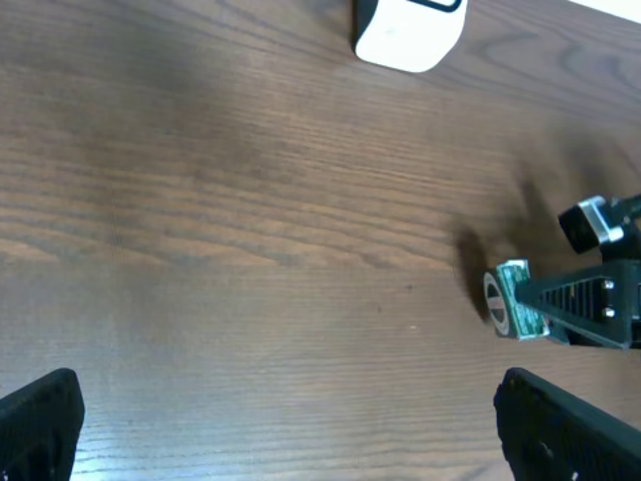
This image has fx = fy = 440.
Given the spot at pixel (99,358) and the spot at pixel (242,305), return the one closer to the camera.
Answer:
the spot at pixel (99,358)
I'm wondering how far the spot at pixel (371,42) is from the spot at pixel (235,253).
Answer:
approximately 229 mm
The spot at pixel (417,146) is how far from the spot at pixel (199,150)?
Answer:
approximately 214 mm
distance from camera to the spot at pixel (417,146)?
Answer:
approximately 435 mm
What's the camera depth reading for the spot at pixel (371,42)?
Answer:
approximately 399 mm
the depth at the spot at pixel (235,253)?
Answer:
approximately 341 mm
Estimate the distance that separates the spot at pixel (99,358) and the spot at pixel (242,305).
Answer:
approximately 108 mm
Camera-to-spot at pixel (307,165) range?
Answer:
approximately 381 mm
